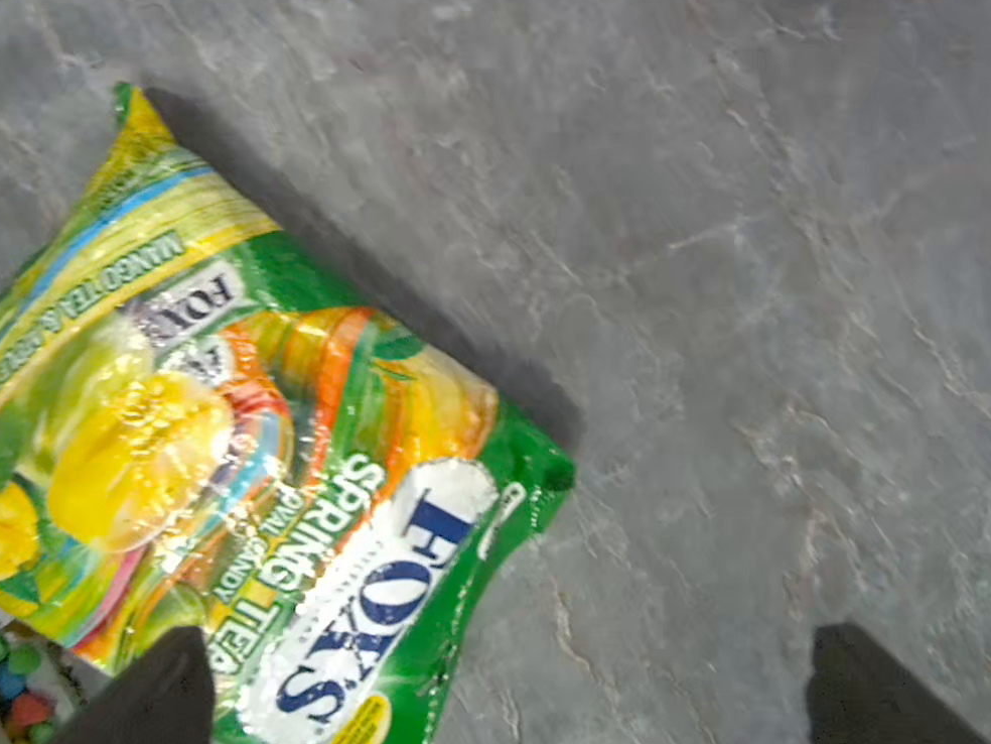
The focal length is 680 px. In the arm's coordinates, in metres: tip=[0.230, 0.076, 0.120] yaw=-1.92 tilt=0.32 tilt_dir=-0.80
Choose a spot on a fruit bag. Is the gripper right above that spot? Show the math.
Fruit bag: at (193, 447)
Going straight down, the gripper lands at: (453, 409)
Error right in the picture ≈ -0.066 m
Error up in the picture ≈ -0.003 m
Picture right, in the arm's axes = (cos(yaw), sin(yaw)) = (cos(-1.92), sin(-1.92)) = (-0.342, -0.940)
Picture up, in the arm's axes = (-sin(yaw), cos(yaw)) = (0.940, -0.342)
Move = error right · picture right + error up · picture up = -0.066 · (-0.342, -0.940) + (-0.003) · (0.940, -0.342) = (0.020, 0.063) m
New position = tip + move = (0.230, 0.076) + (0.020, 0.063) = (0.250, 0.139) m
Distance to move = √(0.020² + 0.063²) = 0.066 m
Lined up (within 0.02 m)? 0.066 ≥ 0.02, so no
